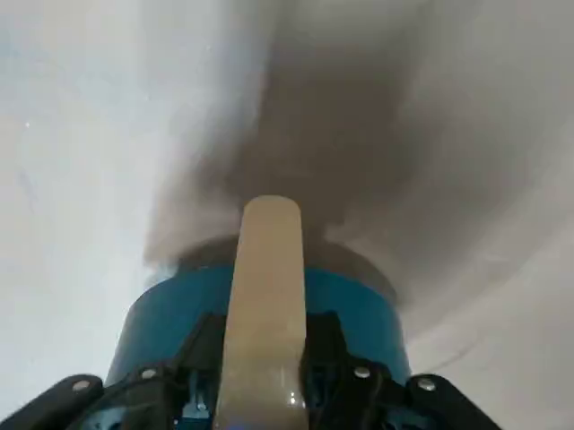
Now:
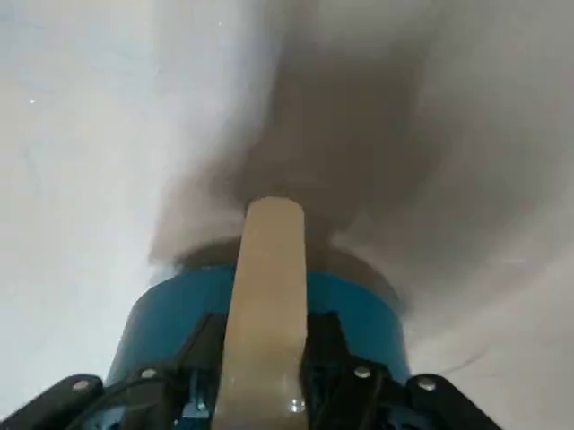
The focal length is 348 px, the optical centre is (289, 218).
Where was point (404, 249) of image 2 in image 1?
[397, 243]
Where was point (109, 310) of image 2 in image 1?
[106, 313]
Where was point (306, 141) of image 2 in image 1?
[297, 138]
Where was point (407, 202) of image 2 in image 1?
[398, 197]
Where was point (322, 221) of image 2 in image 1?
[315, 218]
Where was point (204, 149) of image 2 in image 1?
[196, 149]
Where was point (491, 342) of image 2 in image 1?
[485, 332]
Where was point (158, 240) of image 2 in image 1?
[153, 241]
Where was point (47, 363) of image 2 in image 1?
[44, 368]
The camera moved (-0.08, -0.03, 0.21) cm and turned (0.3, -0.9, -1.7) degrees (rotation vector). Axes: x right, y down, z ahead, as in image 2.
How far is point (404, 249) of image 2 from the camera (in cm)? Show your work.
Same point in image 1: (397, 243)
Lens distortion: small
Corrected for the turn = (397, 243) rotated by (-0.3, 0.9, 1.7) degrees = (402, 248)
Parallax in x = 402 - 404 = -2 px, too small to triangulate
Depth by eye ≈ 24.3 cm
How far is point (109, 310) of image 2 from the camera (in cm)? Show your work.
Same point in image 1: (106, 313)
Lens distortion: small
Corrected for the turn = (106, 313) rotated by (-0.3, 0.9, 1.7) degrees = (110, 309)
Parallax in x = 110 - 109 = 1 px, too small to triangulate
Depth by eye ≈ 31.6 cm
